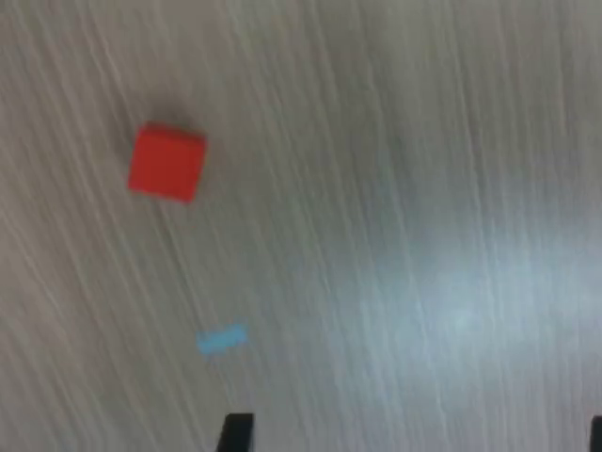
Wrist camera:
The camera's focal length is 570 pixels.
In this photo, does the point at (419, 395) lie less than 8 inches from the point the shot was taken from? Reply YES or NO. NO
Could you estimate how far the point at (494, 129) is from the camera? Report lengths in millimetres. Its depth is about 259 millimetres.
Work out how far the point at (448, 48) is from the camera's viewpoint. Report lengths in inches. It's about 9.7 inches away.
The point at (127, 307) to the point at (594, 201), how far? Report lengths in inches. The distance is about 8.9 inches.
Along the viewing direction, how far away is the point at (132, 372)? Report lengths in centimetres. It's 27.9 centimetres away.
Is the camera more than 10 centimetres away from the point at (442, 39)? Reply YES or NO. YES
